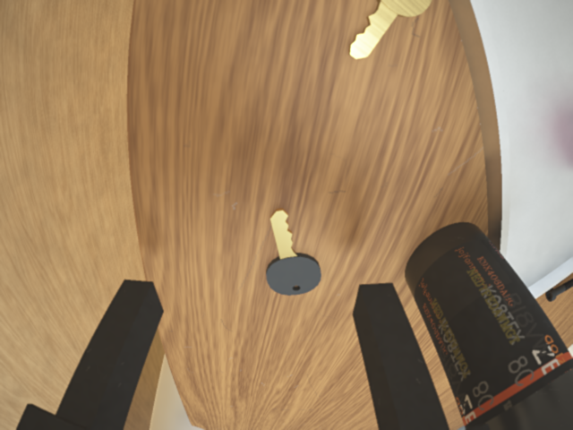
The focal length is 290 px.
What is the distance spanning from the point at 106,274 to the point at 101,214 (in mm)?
148

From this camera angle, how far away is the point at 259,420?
27.9cm

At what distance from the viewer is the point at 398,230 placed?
12.6 cm

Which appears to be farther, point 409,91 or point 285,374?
point 285,374

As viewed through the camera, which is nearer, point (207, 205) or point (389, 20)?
point (389, 20)

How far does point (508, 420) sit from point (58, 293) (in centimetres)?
56.7

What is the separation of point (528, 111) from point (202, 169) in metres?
0.145

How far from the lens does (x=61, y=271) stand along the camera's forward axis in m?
0.380

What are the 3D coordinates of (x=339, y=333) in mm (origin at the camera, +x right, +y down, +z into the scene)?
(34, 76, 171)

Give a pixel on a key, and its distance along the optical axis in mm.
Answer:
(290, 262), 129 mm

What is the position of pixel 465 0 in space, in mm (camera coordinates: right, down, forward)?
(59, -71, 62)

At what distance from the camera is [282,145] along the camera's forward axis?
3.99 inches

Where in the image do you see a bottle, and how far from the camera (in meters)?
(490, 333), 0.079 meters

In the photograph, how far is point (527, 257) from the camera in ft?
0.471

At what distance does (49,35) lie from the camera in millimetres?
240

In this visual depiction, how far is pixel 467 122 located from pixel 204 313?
0.538 feet

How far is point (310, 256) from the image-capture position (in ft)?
0.427

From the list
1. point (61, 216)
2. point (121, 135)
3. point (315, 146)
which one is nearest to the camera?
point (315, 146)

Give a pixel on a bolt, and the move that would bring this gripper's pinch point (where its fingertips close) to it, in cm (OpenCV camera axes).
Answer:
(559, 289), offset (26.3, 3.7, 6.7)

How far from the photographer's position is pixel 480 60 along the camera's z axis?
0.075m
